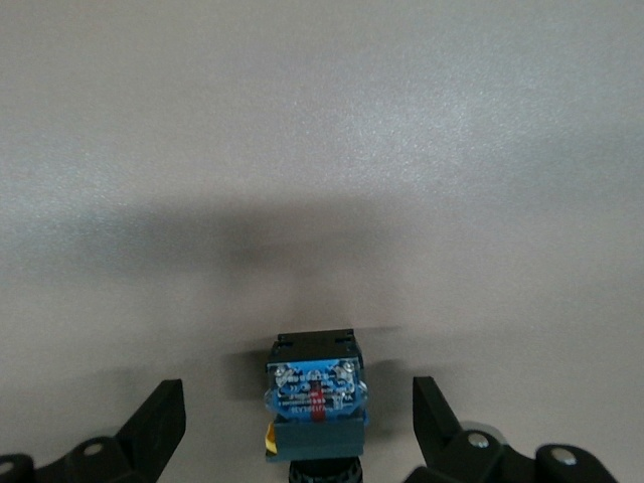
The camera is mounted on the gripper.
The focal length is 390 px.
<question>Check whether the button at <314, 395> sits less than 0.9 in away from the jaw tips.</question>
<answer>No</answer>
